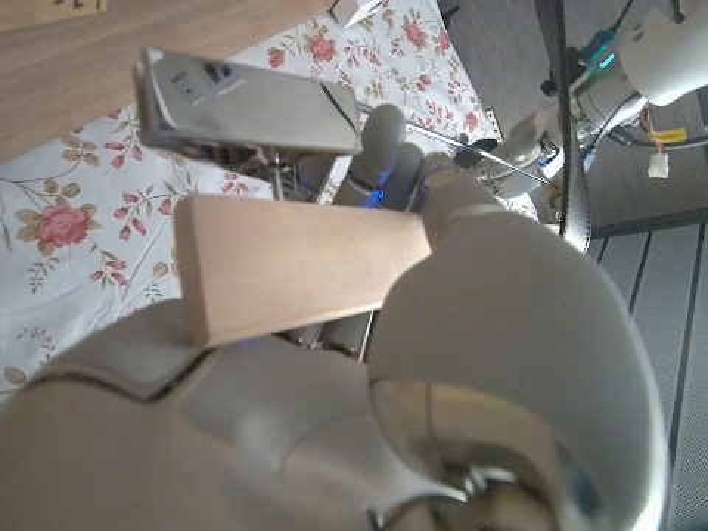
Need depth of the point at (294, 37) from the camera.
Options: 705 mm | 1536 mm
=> 705 mm
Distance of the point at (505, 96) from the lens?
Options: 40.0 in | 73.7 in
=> 73.7 in
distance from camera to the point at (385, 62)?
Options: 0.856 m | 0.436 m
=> 0.856 m
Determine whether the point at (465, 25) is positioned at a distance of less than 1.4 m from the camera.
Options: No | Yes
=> No
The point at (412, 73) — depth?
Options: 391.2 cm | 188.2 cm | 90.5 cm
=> 90.5 cm
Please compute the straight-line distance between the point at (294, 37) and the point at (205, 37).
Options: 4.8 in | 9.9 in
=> 9.9 in
